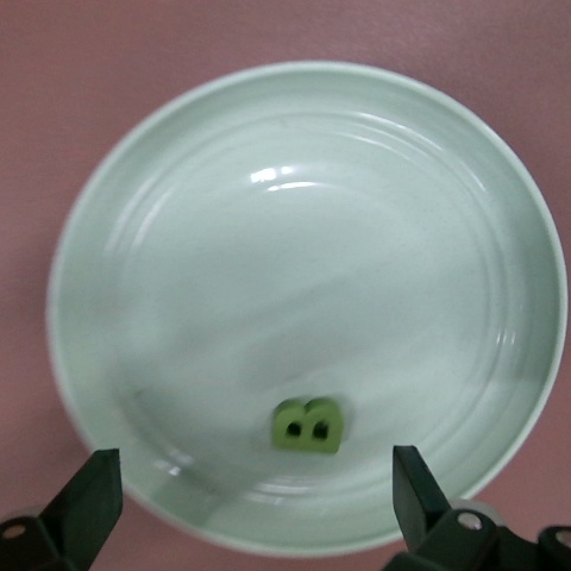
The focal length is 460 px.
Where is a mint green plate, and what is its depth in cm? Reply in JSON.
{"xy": [314, 228], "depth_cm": 18.9}
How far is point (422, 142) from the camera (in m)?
0.174
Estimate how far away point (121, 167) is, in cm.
16.2
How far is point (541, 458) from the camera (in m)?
0.223
